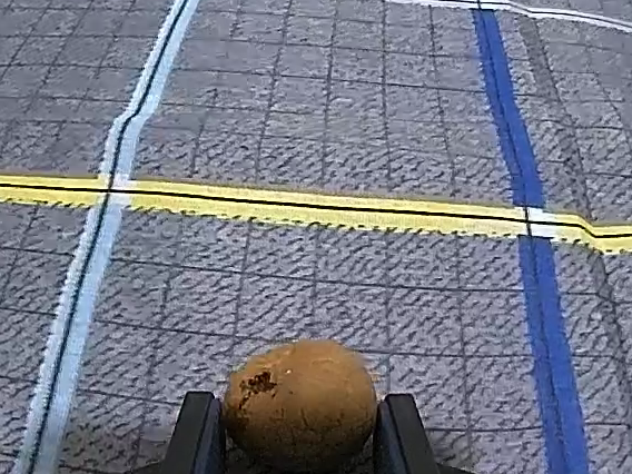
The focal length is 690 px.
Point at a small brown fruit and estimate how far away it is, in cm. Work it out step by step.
Pixel: (302, 402)
Endpoints: (221, 399), (377, 412)
Span in pixels = sqrt((377 - 221)^2 + (412 - 399)^2) = 157 px
Real span ≈ 2.6 cm
Distance = focal length * real span / span in pixels = 690 * 2.6 / 157 = 11.4 cm
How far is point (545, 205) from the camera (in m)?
0.17
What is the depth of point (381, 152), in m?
0.18
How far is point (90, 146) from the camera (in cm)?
18.1
